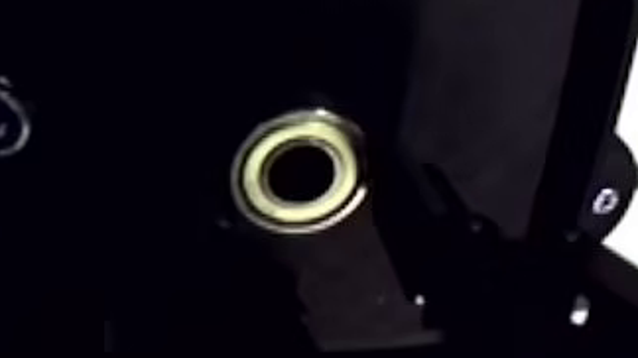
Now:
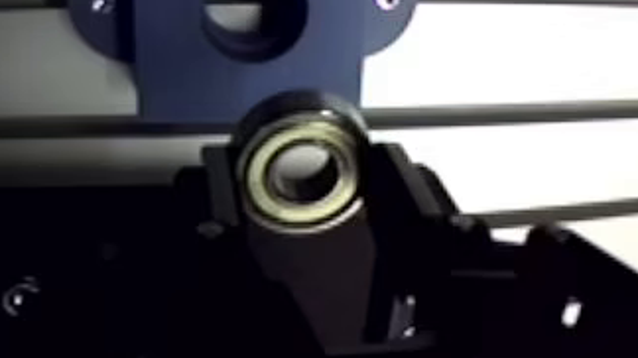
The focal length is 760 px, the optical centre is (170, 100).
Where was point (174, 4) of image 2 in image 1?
out of view
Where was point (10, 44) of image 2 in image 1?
out of view
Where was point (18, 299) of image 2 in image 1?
out of view
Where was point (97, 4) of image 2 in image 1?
out of view
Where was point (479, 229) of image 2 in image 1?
on the gripper
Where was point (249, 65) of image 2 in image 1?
out of view
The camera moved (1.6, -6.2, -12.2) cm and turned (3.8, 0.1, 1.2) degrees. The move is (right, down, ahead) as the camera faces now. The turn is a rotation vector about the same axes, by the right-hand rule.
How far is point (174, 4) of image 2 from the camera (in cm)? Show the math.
In image 1: out of view, so can't triangulate
Depth by eye: about 23.4 cm
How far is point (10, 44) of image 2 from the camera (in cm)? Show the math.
In image 1: out of view, so can't triangulate
Depth by eye: about 26.3 cm
